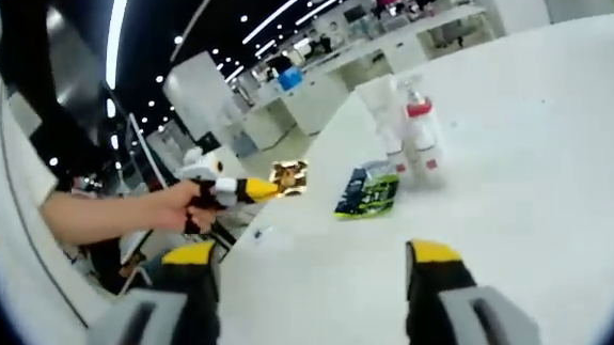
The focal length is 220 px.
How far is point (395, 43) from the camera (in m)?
1.935
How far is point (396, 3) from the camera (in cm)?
353.6
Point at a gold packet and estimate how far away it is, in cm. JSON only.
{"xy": [287, 175], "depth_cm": 33.2}
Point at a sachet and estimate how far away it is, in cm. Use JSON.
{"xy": [367, 193], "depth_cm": 39.4}
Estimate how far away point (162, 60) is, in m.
3.410
